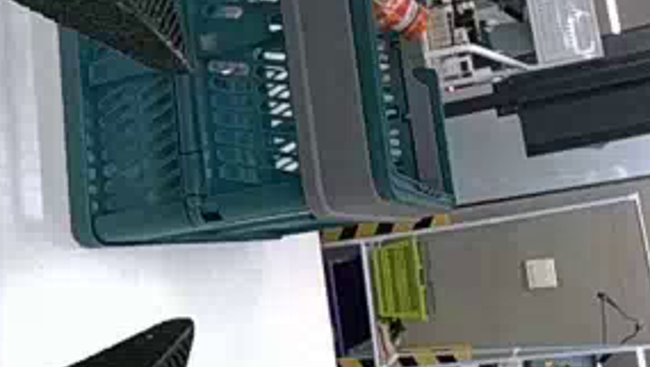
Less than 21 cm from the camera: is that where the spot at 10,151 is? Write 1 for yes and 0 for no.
0

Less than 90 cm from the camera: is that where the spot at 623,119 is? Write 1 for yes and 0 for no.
0

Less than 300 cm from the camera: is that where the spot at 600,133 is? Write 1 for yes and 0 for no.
1

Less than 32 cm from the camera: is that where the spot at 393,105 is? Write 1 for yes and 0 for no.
0

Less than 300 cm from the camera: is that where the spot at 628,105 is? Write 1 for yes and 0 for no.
1

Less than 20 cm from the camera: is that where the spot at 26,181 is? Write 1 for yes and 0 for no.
0

